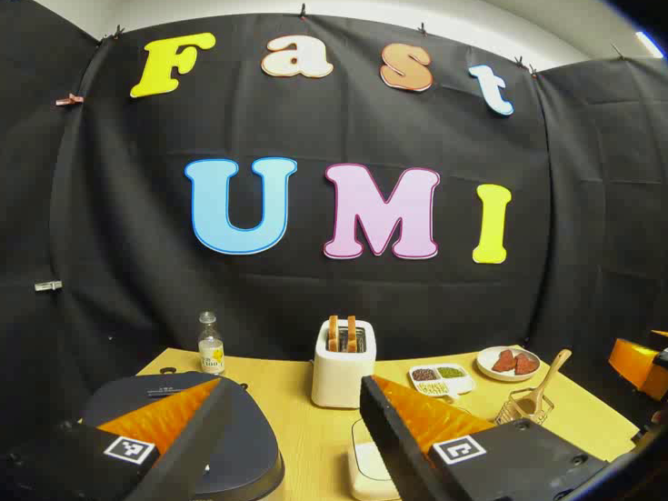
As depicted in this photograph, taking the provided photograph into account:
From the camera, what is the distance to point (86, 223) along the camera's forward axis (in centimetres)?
68.0

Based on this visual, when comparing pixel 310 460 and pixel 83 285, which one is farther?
pixel 83 285

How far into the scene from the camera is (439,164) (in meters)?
0.832

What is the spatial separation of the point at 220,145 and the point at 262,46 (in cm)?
46.8

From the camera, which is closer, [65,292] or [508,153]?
[65,292]

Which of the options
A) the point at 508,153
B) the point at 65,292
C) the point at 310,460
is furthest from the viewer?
the point at 508,153

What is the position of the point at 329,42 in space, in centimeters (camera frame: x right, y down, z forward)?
(1.5, -82.7, 77.2)

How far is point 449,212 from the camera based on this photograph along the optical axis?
85.2cm

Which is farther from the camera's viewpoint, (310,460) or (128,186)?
(128,186)

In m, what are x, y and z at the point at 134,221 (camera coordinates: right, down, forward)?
(-0.593, -0.100, 0.715)

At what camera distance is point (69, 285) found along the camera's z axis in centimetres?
63.1

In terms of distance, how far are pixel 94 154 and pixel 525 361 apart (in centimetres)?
150.9

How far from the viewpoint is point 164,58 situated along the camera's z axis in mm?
702

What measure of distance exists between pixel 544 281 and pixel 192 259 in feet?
3.993

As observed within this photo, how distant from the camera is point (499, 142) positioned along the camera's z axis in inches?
33.37

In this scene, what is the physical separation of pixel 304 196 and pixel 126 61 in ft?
3.200

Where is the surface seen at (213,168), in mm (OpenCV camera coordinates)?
(-346, -273, 762)

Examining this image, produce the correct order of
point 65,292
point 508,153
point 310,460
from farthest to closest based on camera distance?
point 508,153, point 65,292, point 310,460

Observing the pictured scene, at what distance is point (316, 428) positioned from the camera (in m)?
0.468

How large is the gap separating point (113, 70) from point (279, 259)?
1077mm

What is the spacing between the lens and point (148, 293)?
72.8cm

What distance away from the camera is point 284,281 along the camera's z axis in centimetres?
79.8

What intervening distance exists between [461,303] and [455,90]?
2.716 ft
